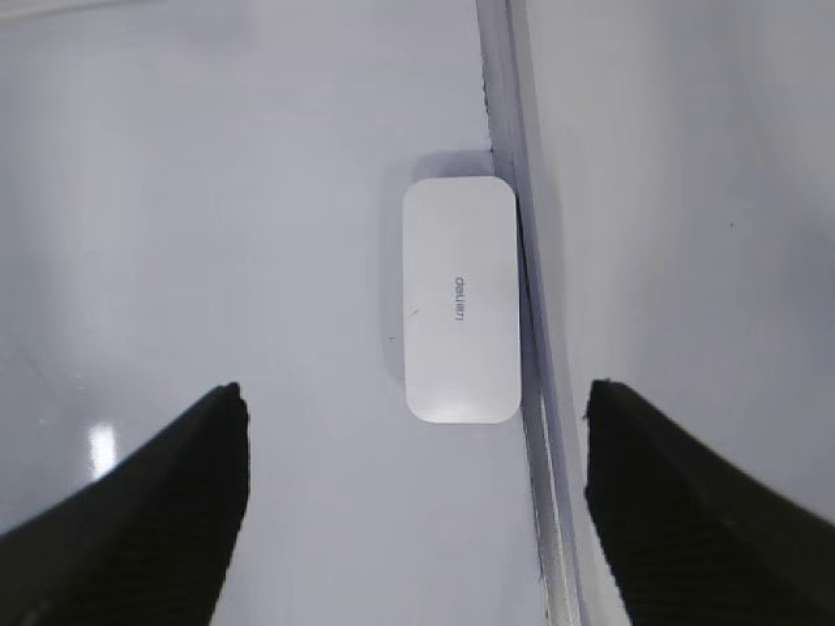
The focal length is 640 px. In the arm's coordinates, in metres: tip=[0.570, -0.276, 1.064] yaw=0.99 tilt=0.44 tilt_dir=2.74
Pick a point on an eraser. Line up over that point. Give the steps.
Eraser: at (459, 300)
Spot straight below the gripper: (441, 339)
Offset right in the image ≈ 0.010 m
Offset up in the image ≈ 0.022 m
Image right, in the arm's axes = (cos(yaw), sin(yaw)) = (cos(0.99), sin(0.99)) = (0.549, 0.836)
Image up, in the arm's axes = (-sin(yaw), cos(yaw)) = (-0.836, 0.549)
Move = offset right * image right + offset up * image up = 0.010 * (0.549, 0.836) + 0.022 * (-0.836, 0.549) = (-0.013, 0.020) m
Goal = tip + move = (0.570, -0.276) + (-0.013, 0.020) = (0.557, -0.256) m
Distance to move = sqrt((-0.013)^2 + 0.020^2) = 0.024 m
Lined up before moving (within 0.02 m)? 0.024 >= 0.02, so no
